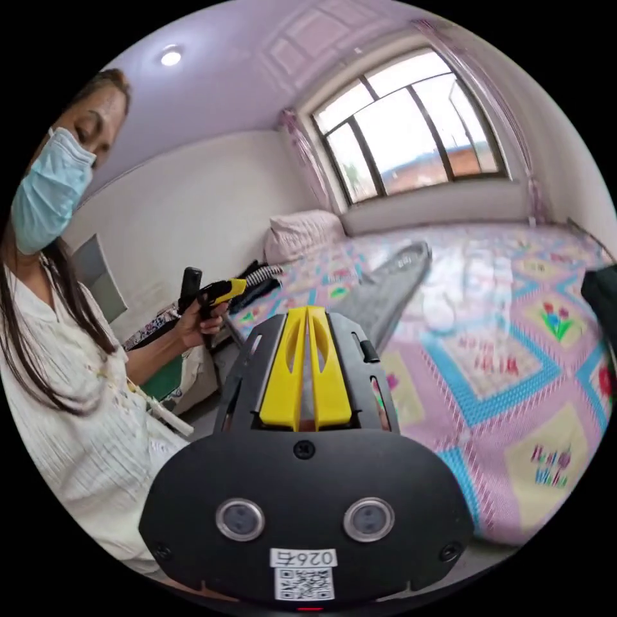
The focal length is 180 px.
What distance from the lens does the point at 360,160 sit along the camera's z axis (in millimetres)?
1523

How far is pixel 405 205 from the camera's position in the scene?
142.2 centimetres

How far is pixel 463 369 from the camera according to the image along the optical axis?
264 millimetres

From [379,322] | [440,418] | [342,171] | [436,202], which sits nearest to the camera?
[440,418]

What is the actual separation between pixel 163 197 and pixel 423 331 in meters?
2.515

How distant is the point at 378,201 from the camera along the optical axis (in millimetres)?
1572

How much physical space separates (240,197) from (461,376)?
2.409 meters

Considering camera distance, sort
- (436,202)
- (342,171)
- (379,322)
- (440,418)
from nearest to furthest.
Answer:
1. (440,418)
2. (379,322)
3. (436,202)
4. (342,171)

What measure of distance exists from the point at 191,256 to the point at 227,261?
435 millimetres

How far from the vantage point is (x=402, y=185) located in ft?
4.613

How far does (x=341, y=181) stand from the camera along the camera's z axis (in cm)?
181.3

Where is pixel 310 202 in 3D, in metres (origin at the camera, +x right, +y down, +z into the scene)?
(0.067, -1.463, 2.163)

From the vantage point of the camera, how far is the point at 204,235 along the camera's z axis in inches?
70.51

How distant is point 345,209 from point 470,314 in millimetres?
2012

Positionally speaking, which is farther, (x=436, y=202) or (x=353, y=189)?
(x=353, y=189)

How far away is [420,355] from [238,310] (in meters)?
0.994

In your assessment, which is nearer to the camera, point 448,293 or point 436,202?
point 448,293

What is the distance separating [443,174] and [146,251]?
10.134ft

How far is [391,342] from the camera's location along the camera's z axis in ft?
1.358

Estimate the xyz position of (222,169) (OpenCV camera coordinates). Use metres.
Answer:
(-0.974, -1.678, 1.616)

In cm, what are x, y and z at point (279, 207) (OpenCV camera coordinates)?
(-33.1, -131.7, 205.0)

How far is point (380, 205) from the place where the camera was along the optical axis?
158.8 centimetres

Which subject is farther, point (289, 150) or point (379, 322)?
point (289, 150)
